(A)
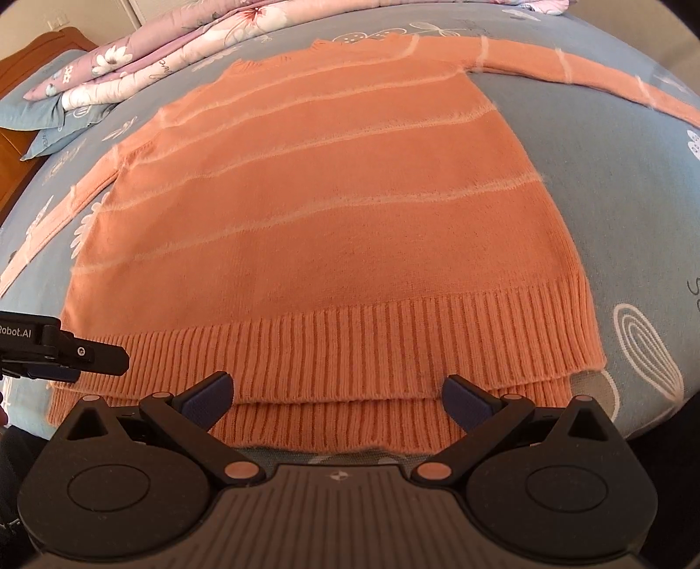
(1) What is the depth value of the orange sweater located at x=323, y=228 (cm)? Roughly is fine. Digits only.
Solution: 21
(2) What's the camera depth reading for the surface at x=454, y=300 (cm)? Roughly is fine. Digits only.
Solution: 17
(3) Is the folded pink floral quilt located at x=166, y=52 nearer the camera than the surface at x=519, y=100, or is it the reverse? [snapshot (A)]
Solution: surface at x=519, y=100
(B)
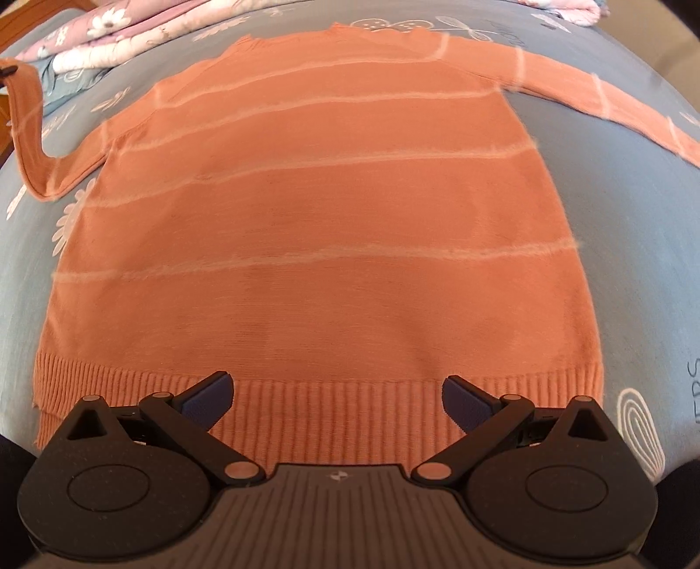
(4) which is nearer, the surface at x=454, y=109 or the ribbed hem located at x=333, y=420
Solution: ribbed hem located at x=333, y=420
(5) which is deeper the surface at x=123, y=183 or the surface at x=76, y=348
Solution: surface at x=123, y=183
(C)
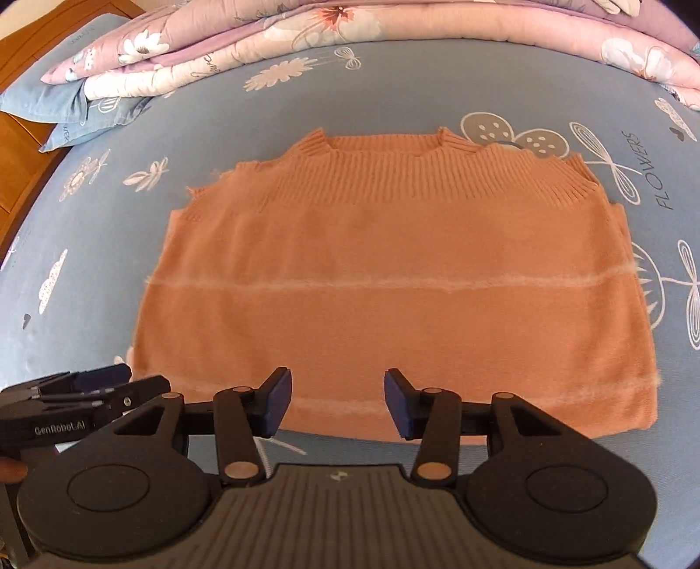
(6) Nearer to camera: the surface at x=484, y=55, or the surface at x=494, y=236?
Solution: surface at x=494, y=236
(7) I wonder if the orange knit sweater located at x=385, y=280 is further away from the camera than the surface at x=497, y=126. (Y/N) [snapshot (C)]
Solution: N
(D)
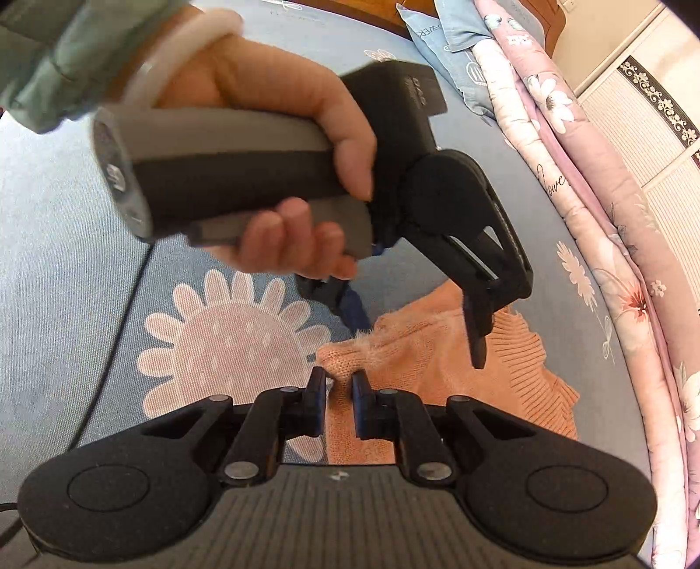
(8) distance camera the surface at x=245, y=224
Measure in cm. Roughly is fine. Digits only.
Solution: 12
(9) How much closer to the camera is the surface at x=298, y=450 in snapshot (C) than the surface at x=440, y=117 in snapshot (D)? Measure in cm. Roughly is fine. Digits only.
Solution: 30
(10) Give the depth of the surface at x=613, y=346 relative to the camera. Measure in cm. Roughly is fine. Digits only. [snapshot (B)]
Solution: 16
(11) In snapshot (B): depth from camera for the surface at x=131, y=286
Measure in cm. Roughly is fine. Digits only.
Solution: 22
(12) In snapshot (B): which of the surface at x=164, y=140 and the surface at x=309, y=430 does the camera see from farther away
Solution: surface at x=164, y=140
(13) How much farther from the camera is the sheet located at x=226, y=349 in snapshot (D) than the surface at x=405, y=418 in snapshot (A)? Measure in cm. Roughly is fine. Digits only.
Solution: 5
